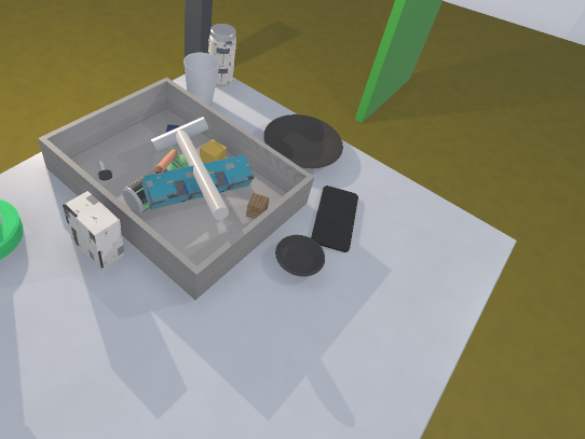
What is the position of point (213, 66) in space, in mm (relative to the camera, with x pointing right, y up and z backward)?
(-175, 338, -1041)

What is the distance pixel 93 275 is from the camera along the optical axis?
0.766 meters

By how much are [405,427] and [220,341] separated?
0.291 m

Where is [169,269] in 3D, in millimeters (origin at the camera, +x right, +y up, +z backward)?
(-196, -79, -768)

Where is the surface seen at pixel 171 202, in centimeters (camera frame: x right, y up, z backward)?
(-20.9, 3.0, -82.3)

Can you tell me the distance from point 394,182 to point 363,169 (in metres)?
0.071

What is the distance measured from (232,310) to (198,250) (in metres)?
0.125

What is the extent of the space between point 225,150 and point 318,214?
225 mm

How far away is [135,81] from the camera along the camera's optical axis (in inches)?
98.73

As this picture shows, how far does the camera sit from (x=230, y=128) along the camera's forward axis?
3.119 ft

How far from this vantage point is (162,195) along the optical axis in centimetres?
79.7

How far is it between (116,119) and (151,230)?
1.052ft

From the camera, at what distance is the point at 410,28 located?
93.70 inches

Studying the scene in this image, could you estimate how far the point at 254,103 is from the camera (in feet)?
3.679

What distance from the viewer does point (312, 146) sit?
41.43 inches

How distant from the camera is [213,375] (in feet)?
2.301

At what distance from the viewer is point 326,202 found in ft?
3.105
